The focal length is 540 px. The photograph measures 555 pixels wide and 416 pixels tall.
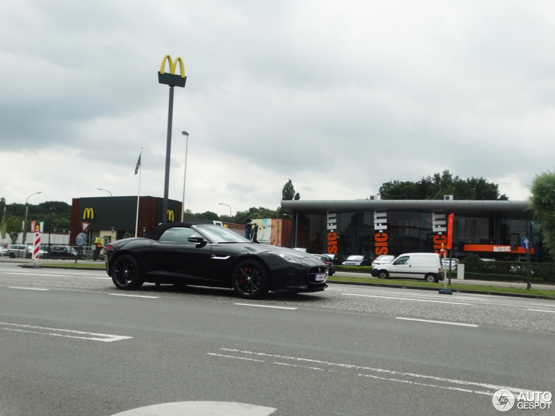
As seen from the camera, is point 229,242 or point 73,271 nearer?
point 229,242

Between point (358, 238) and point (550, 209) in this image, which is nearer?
point (550, 209)

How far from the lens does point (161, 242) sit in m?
11.5

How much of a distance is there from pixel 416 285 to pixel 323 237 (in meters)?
37.3

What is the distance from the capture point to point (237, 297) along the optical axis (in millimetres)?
10539

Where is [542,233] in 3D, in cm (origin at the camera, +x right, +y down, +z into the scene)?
(1525, 149, 3100)

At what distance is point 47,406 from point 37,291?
8018 mm

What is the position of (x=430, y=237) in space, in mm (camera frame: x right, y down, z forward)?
(15593, 2977, 54750)

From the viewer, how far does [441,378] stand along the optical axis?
4.80 metres

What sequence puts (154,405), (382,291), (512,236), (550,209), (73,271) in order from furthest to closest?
1. (512,236)
2. (550,209)
3. (73,271)
4. (382,291)
5. (154,405)

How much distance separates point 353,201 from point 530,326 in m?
48.7

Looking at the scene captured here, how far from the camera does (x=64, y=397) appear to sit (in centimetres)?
416

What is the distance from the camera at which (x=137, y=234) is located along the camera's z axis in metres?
52.1

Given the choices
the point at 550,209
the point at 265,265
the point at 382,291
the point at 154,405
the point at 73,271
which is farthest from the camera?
the point at 550,209

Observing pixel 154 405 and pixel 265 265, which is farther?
pixel 265 265

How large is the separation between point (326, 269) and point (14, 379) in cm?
667

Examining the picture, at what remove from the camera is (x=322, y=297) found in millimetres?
11203

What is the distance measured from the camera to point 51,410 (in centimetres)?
388

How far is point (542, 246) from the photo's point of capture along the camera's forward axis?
51500 millimetres

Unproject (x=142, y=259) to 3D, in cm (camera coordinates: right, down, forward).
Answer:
(-288, 111, 1152)

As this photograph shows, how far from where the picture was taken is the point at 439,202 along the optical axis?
53.8 m

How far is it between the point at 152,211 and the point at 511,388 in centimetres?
5115

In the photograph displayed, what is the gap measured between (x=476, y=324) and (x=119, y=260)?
7546 millimetres
